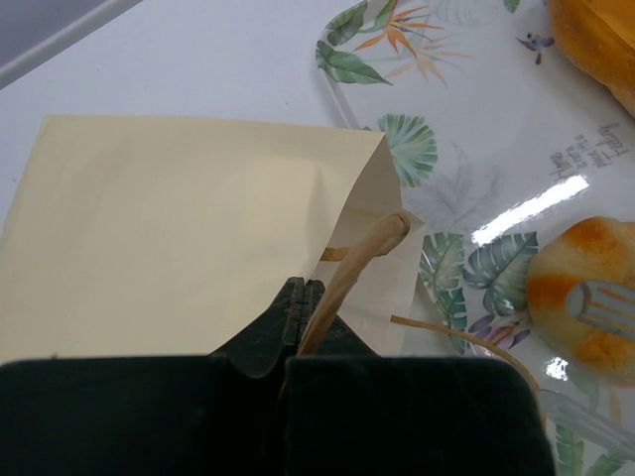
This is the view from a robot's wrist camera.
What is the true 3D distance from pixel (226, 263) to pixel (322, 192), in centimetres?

Roughly 6.6 centimetres in a straight line.

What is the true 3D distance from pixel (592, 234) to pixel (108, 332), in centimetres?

Roughly 31.3 centimetres in a straight line.

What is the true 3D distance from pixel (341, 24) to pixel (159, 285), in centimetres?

Roughly 28.7 centimetres in a straight line.

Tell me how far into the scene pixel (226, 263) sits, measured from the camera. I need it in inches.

Estimated at 8.4 inches.

